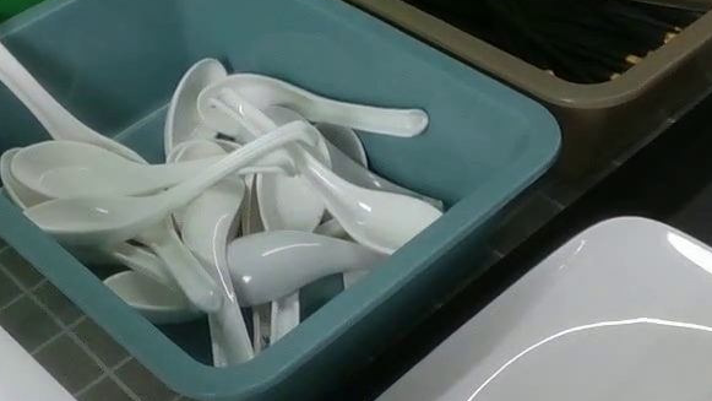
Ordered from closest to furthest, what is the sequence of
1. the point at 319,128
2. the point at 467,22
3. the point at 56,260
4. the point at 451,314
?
the point at 56,260 → the point at 451,314 → the point at 319,128 → the point at 467,22

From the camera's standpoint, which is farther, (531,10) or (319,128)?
(531,10)

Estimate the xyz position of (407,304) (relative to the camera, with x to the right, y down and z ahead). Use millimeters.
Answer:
(23, 48, 506)

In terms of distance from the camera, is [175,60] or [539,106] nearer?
[539,106]

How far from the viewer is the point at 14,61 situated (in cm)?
61.1

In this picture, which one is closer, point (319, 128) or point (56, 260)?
point (56, 260)

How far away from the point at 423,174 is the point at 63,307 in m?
0.21

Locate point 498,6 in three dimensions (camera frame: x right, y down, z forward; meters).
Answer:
(0.092, -0.126, 0.724)

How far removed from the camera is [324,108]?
2.035ft

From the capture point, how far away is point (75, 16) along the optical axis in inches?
25.42

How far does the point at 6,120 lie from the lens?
0.63 m

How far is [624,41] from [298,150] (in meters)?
0.24

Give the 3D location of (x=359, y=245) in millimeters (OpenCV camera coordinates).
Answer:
(2, 23, 560)

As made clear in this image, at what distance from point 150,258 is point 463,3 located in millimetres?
298

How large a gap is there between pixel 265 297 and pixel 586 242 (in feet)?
0.53

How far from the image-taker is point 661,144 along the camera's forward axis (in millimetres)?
633

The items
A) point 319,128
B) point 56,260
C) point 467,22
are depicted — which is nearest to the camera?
point 56,260

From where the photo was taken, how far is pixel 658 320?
1.759 ft

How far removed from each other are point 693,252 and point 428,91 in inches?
6.09

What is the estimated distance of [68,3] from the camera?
0.64 m

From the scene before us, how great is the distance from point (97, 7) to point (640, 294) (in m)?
0.35

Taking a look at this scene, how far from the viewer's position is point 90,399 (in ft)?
1.78

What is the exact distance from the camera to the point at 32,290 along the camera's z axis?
59.9 centimetres
